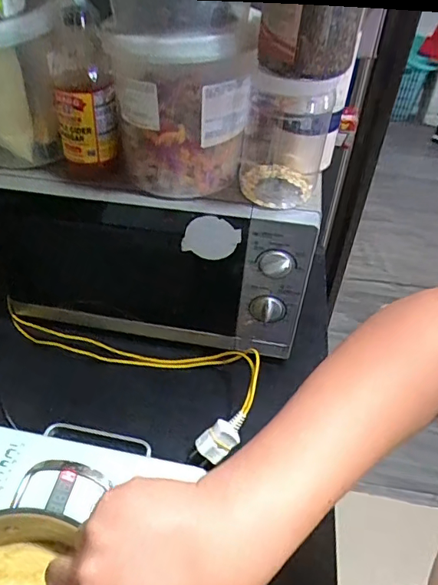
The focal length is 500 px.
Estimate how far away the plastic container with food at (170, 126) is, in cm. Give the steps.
Edge pixels: (179, 37), (179, 198)
True size ≈ 19.0 cm
Size in the image = 198 − 37 = 161 px
Depth = focal length × true size / size in the image = 500 × 19.0 / 161 = 59.0 cm
